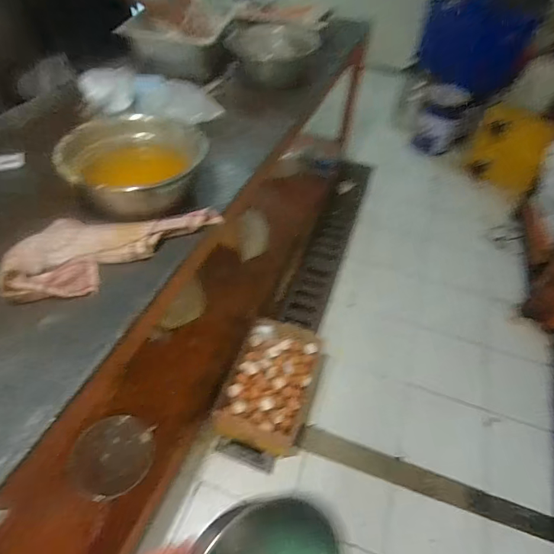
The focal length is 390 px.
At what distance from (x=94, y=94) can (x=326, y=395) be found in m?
1.33

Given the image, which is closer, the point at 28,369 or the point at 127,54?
the point at 28,369

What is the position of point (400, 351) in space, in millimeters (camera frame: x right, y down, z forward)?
(594, 359, 1879)

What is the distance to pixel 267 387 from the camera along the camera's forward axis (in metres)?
1.40

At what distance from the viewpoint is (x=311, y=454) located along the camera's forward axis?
134.8cm

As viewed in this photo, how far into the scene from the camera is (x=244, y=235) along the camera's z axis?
1853 millimetres

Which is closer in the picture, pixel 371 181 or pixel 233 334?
pixel 233 334

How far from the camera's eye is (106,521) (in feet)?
3.77

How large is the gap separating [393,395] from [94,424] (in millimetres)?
1055

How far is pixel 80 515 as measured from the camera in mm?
1118

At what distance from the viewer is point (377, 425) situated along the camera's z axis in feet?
4.91

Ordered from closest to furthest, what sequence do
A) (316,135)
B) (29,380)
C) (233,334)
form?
(29,380) → (233,334) → (316,135)

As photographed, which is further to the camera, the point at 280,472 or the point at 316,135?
the point at 316,135

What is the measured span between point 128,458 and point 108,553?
0.816ft

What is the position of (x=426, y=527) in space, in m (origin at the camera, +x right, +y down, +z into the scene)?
(0.479, 0.804, 1.258)

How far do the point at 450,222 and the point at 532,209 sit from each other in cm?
42.7

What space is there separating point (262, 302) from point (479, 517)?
1171mm

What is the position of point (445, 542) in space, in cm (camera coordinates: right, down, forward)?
(53.5, 84.1, 124.3)

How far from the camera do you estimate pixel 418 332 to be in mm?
1900

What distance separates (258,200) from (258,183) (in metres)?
0.08

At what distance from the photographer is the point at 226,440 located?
1.42 m

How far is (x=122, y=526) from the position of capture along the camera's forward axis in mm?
1171

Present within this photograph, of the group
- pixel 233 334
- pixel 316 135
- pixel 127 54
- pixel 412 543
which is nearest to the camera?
pixel 412 543
